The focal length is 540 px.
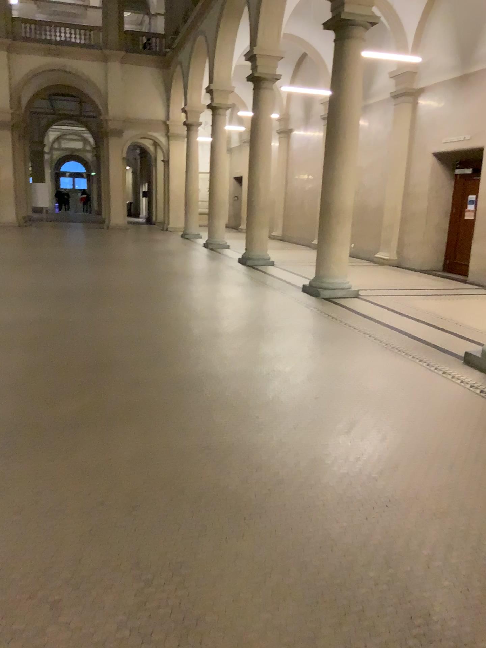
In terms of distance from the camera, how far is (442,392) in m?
4.48

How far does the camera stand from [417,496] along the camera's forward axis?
113 inches

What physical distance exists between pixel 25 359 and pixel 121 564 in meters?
2.99

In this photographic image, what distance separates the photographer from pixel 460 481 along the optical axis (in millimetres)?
3039

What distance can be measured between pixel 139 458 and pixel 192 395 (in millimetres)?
1103

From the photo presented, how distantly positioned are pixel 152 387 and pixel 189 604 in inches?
94.7

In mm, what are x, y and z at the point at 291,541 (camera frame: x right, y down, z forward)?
(221, 1013, 2424)

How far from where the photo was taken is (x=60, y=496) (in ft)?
8.90

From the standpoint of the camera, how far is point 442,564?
232 centimetres

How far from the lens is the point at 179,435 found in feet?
11.4

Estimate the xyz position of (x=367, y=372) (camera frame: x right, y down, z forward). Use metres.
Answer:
(1.14, 0.50, 4.91)

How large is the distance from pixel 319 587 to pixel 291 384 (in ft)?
7.96

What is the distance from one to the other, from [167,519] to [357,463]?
1215 millimetres

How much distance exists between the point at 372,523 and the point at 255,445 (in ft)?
3.20

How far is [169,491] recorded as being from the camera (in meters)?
2.81

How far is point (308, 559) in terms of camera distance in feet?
7.58

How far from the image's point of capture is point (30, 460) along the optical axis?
306 cm

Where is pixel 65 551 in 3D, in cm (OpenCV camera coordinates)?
(-75, 100, 229)
